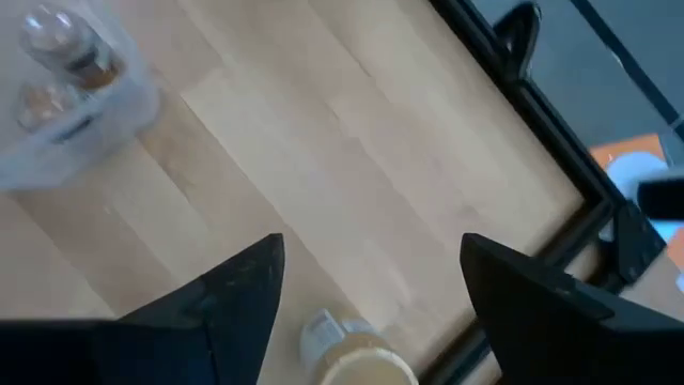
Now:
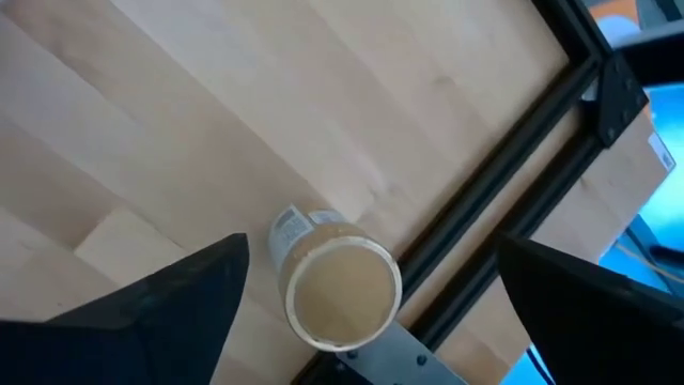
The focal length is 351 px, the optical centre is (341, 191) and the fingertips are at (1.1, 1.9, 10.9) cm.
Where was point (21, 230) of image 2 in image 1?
[94, 301]
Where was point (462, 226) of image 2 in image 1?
[482, 351]
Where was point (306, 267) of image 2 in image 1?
[337, 373]
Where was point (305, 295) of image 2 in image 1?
out of view
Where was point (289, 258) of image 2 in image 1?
[321, 361]
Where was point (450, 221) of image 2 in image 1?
[471, 345]
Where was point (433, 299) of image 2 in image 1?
out of view
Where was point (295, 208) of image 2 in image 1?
[329, 313]
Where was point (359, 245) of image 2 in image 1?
[385, 358]
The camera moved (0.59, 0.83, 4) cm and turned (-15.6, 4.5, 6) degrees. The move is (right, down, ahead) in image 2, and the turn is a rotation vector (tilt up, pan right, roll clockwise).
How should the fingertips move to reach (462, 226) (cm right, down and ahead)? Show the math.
In image 1: (482, 351)
Lens distortion: small, but the parallax is too slight for a reliable depth
Estimated depth ≈ 28.9 cm
Right of the camera = (x - centre x) * depth / focal length = (462 - 341) * 28.9 / 351 = 10.0 cm
Down from the camera = (y - centre y) * depth / focal length = (226 - 191) * 28.9 / 351 = 2.9 cm
From the fingertips = (right, down, depth) - fingertips = (10.0, 2.9, 28.9) - (1.1, 1.9, 10.9) = (8.9, 1.0, 18.0) cm
Between the fingers? no
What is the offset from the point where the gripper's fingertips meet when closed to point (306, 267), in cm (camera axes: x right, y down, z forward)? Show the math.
In image 1: (337, 373)
Lens distortion: small
Corrected for the turn = (337, 373) rotated by (15.6, -4.5, -6) degrees = (324, 266)
Shift in x = 324 - 306 = 18 px
Pixels from centre = 324 - 341 = -17 px
Depth = (focal length * move right - pixels from centre * move ahead) / shift = (351 * 0.59 - (-17) * 4) / 18 = (207.09 - (-68)) / 18 = 275.09 / 18 = 15.3 cm
Right of the camera = (x - centre x) * depth / focal length = (306 - 341) * 15.3 / 351 = -1.5 cm
Down from the camera = (y - centre y) * depth / focal length = (267 - 191) * 15.3 / 351 = 3.3 cm
From the fingertips = (right, down, depth) - fingertips = (-1.5, 3.3, 15.3) - (1.1, 1.9, 10.9) = (-2.6, 1.4, 4.4) cm
Between the fingers? no
